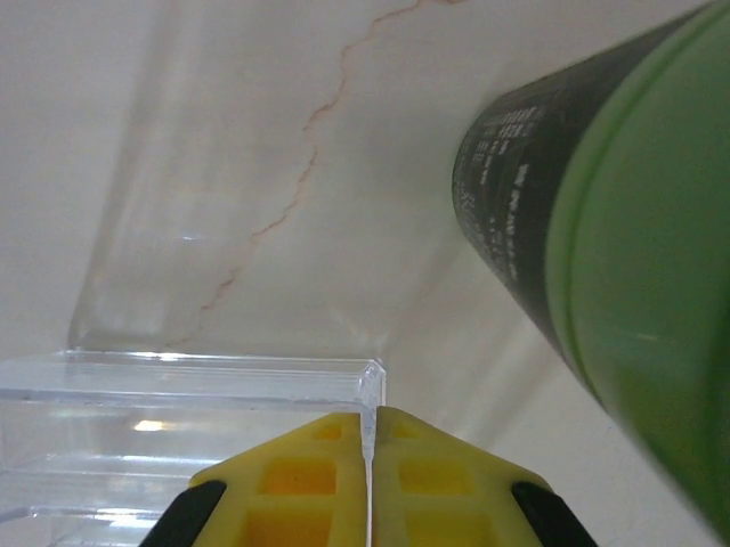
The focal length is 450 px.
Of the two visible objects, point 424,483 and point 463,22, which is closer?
point 424,483

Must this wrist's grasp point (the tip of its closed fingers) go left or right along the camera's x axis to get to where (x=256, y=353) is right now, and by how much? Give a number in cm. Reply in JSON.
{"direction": "left", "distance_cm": 3.5}

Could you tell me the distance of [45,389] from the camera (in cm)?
14.5

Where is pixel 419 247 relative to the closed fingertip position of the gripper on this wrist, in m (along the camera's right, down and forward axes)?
(0.015, -0.041, 0.035)

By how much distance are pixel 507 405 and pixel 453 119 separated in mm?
89

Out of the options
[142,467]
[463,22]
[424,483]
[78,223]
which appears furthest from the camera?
[142,467]

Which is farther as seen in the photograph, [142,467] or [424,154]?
[142,467]

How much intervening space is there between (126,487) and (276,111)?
141 millimetres

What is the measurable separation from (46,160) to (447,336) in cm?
12.8

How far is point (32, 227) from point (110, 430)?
72 mm

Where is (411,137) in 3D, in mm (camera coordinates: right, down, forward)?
(13, -37, 121)

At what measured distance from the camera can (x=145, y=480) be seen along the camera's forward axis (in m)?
0.16

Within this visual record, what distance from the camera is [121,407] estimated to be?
0.15 meters

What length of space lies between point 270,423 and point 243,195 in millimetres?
75

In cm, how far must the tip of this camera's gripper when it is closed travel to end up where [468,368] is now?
5.5

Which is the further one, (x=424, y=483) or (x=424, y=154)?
(x=424, y=154)

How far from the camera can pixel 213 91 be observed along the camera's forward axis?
12.0cm

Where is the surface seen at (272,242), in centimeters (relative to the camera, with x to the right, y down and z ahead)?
(-2.7, -0.9, 13.1)

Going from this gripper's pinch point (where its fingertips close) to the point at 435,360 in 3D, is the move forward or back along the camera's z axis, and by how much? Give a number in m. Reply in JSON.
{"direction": "forward", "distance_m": 0.045}

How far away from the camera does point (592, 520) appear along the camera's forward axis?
15.3 centimetres

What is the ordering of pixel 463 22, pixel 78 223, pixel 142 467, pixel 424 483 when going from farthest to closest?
pixel 142 467
pixel 78 223
pixel 463 22
pixel 424 483

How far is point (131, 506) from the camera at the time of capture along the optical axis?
0.16m

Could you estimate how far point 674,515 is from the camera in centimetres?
15.0

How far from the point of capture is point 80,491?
162 mm

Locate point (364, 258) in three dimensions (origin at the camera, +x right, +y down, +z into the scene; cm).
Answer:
(0.0, -0.5, 13.1)

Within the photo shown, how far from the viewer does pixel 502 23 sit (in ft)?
0.37
